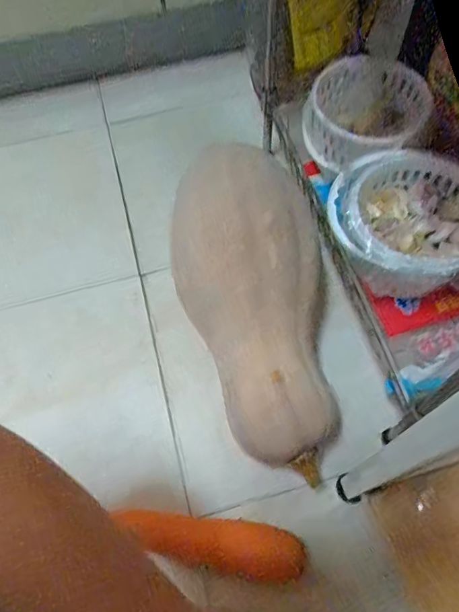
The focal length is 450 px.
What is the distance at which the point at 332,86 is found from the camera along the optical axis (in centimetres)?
57.3

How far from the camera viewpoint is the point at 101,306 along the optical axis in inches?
22.30

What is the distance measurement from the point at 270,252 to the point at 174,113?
516 mm

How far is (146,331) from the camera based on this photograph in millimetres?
547

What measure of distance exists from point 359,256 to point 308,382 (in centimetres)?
13.3

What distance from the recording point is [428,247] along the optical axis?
497 millimetres

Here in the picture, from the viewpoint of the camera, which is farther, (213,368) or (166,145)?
(166,145)

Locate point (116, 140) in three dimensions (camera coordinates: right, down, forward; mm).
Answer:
(-199, -292, 801)

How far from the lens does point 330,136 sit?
548mm

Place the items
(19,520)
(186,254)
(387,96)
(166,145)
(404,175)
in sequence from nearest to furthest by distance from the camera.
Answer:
(19,520) → (186,254) → (404,175) → (387,96) → (166,145)

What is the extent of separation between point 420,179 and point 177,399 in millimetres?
376

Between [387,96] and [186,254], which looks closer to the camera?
[186,254]

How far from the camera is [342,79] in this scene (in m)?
0.582

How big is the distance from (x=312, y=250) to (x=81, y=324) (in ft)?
1.001

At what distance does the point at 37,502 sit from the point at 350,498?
1.038ft

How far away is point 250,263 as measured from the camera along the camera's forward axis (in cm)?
42.4

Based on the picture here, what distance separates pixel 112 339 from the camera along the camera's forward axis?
55.5 centimetres

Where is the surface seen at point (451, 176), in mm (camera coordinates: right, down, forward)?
(244, -143, 499)

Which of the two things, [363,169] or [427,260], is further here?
[363,169]

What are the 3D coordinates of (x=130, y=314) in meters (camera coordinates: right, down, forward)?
(-0.121, 0.010, 0.554)

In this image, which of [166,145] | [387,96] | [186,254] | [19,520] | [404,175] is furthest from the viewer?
[166,145]

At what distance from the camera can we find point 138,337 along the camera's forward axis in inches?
21.59

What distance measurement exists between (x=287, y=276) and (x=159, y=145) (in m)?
0.551
